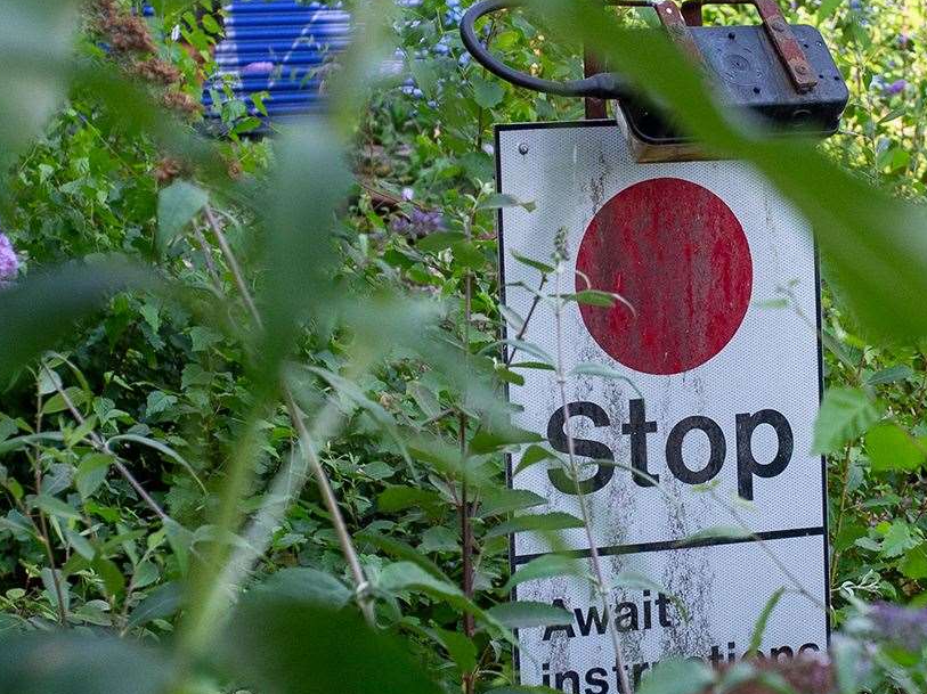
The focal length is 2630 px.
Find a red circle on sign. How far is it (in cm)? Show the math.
Position in the image: (665, 276)
Edges: (663, 374), (667, 178)
Apparent span = √((667 − 663)² + (374 − 178)²) = 196 px
Physical span ≈ 26.5 cm
Depth = focal length × physical span ÷ apparent span = 2630 × 26.5 ÷ 196 = 355.6 cm
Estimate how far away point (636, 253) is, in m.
3.521
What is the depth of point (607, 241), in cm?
350.7
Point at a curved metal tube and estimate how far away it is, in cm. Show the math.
Position in the image: (525, 79)
Edges: (458, 27), (624, 82)
Apparent span = √((624 − 458)² + (82 − 27)²) = 175 px
Physical span ≈ 21.8 cm
Depth = focal length × physical span ÷ apparent span = 2630 × 21.8 ÷ 175 = 327.6 cm
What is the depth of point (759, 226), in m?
3.585
